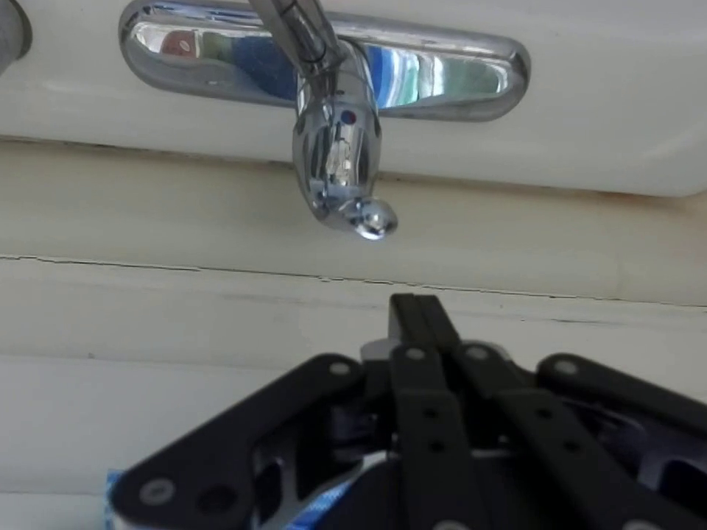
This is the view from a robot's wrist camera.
<question>How far away does the spot at pixel 529,54 sit from the point where this was shot? Report lengths in mm. Number only.</question>
<answer>363</answer>
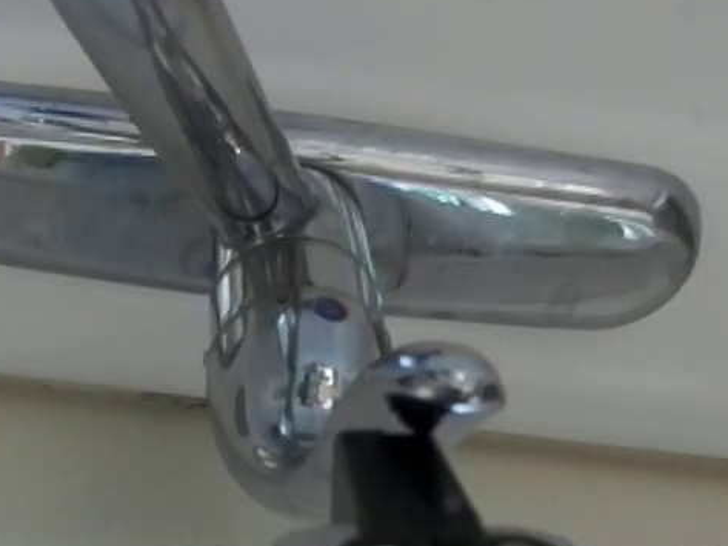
<question>How far away does the spot at pixel 388,432 sit from the point where this was shot? Report lengths in mm. Number only.</question>
<answer>165</answer>
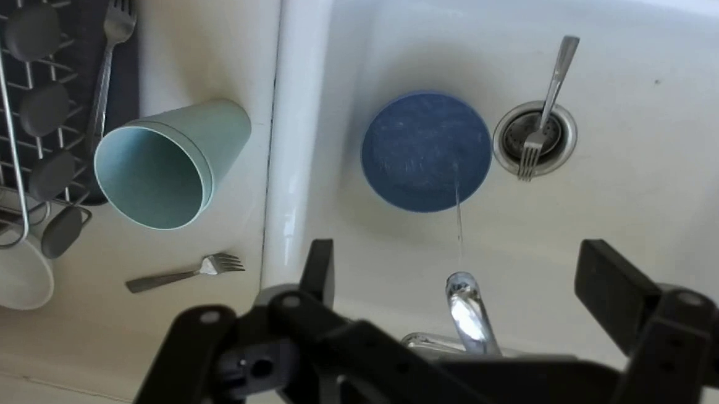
<question>How far away does the fork at pixel 545,111 sit from the point where this was shot? Report lengths in mm. Number only.</question>
<answer>610</answer>
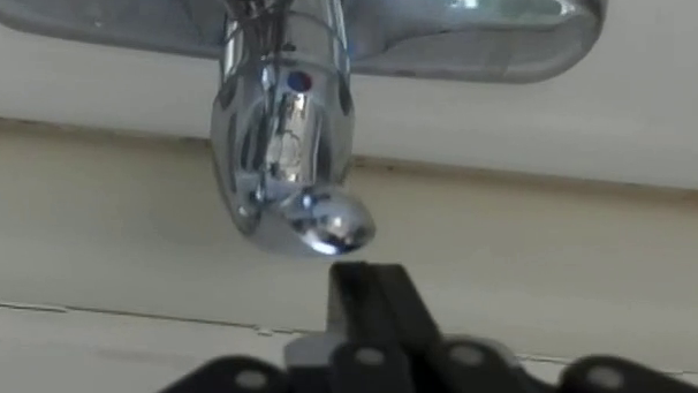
<question>How far away does the faucet lever at pixel 329,219 sit from the point where this was shot? Report lengths in mm. Number only.</question>
<answer>230</answer>
